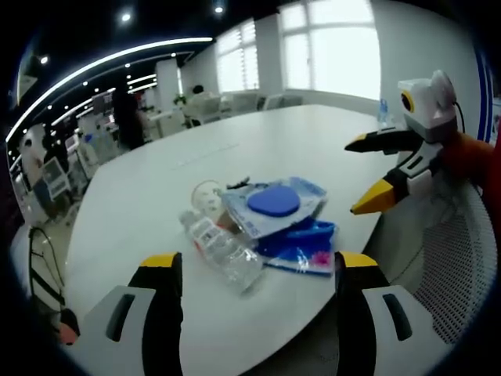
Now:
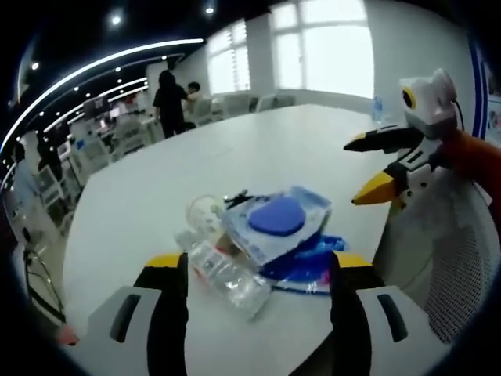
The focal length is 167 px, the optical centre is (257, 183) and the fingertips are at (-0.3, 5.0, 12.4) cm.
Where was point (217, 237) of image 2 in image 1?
[217, 215]
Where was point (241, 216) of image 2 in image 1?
[240, 197]
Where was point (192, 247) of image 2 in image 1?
[194, 223]
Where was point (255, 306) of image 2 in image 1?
[248, 281]
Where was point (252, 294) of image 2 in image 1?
[246, 269]
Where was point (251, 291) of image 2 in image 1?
[245, 265]
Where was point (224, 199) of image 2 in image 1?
[227, 185]
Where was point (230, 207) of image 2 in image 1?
[231, 189]
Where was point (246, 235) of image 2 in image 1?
[243, 213]
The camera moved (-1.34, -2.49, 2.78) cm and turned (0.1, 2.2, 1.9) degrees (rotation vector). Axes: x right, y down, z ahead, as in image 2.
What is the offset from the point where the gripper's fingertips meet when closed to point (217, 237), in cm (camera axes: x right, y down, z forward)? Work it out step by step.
Same point in image 1: (217, 215)
Lens distortion: too large to triangulate
Depth ≈ 23.3 cm
Right of the camera ≈ -6.0 cm
Down from the camera ≈ 8.0 cm
Offset = (right, down, depth) - fingertips = (-6.0, 8.0, 23.3) - (-0.3, 5.0, 12.4) = (-5.7, 3.0, 10.9) cm
Between the fingers? no
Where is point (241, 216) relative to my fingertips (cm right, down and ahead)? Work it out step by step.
Same point in image 1: (240, 197)
Lens distortion: small
Corrected for the turn = (240, 197) rotated by (-0.1, -2.2, -1.9) degrees = (234, 198)
Disparity in y = 198 - 216 = -18 px
Pixels from centre = 198 - 183 = 15 px
Depth = (focal length · move down - pixels from centre · move ahead) / disparity = (167 · (-2.49) - 15 · 2.78) / (-18) = (-415.83 - 41.7) / (-18) = -457.53 / (-18) = 25.4 cm
Right of the camera = (x - centre x) · depth / focal length = (241 - 257) · 25.4 / 167 = -2.4 cm
Down from the camera = (y - centre y) · depth / focal length = (216 - 183) · 25.4 / 167 = 5.0 cm
Offset = (right, down, depth) - fingertips = (-2.4, 5.0, 25.4) - (-0.3, 5.0, 12.4) = (-2.1, 0.0, 13.0) cm
Between the fingers? no
